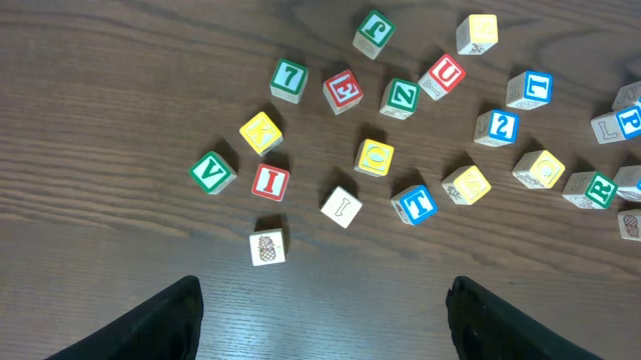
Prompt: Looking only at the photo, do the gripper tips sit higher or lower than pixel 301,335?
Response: higher

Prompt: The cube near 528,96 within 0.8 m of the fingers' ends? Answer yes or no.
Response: yes

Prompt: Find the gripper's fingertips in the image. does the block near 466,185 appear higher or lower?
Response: higher

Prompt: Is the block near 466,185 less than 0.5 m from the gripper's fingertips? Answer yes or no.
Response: yes

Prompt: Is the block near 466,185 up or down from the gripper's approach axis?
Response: down

